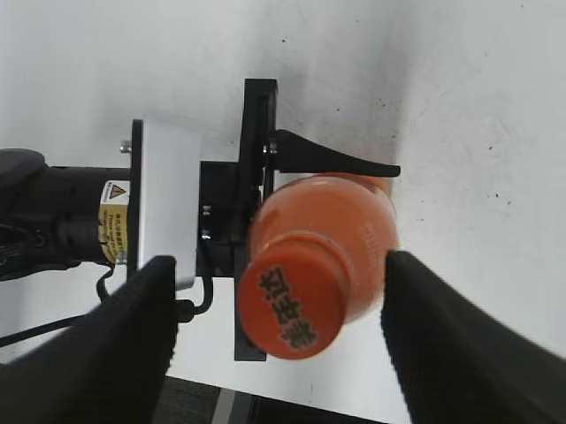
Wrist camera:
Can you tell me whether the point at [487, 194] or the point at [129, 343] is closer to the camera?
(1) the point at [129, 343]
(2) the point at [487, 194]
=> 1
How much distance separates the camera from the point at [467, 144]?
(1) 319 mm
(2) 213 mm
=> 1
Quick sanity check: the point at [193, 16] more than 200 mm out from the camera?
(1) No
(2) Yes
=> 2
farther from camera: the point at [147, 239] or the point at [478, 36]?
(1) the point at [147, 239]
(2) the point at [478, 36]
=> 2
